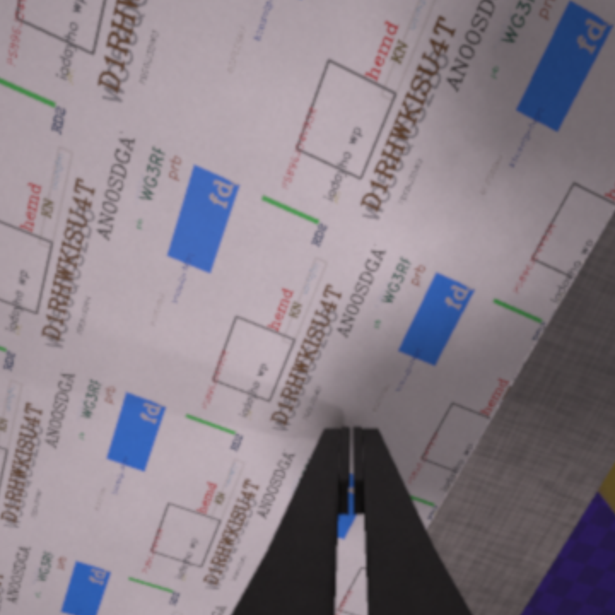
**Quick one: depth of pixel 4,12? Use a full sentence.**
The estimated depth of pixel 4,12 from the camera is 0.100 m.

**So is the box at 233,216 further from the camera than 0.062 m, would you say?**
Yes

**Estimate the true distance between the box at 233,216 and pixel 356,591. Use a full sentence.**
From the box at 233,216 to pixel 356,591 it is 0.104 m.

